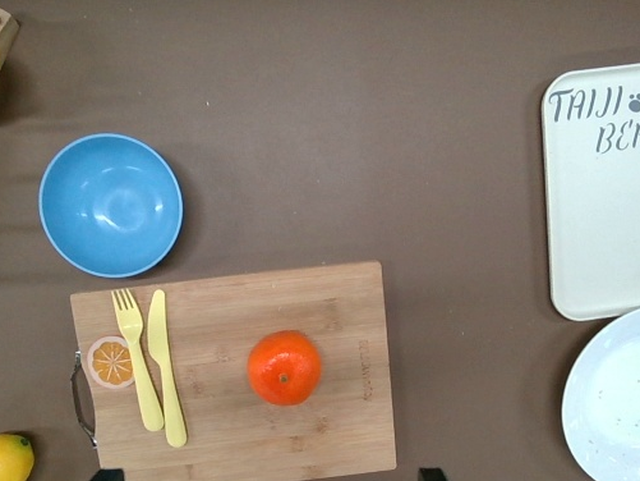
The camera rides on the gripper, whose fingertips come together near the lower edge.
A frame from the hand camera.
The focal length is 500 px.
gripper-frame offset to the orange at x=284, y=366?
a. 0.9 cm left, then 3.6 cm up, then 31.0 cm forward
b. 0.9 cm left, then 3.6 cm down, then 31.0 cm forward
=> b
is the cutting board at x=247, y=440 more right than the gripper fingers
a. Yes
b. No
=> b
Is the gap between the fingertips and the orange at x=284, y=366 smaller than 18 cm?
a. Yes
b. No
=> b
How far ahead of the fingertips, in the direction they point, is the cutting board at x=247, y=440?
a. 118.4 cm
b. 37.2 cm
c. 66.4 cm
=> b
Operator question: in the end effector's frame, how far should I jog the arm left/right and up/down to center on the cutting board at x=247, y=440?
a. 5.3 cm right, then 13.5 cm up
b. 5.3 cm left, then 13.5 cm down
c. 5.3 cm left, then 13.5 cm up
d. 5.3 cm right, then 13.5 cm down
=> b
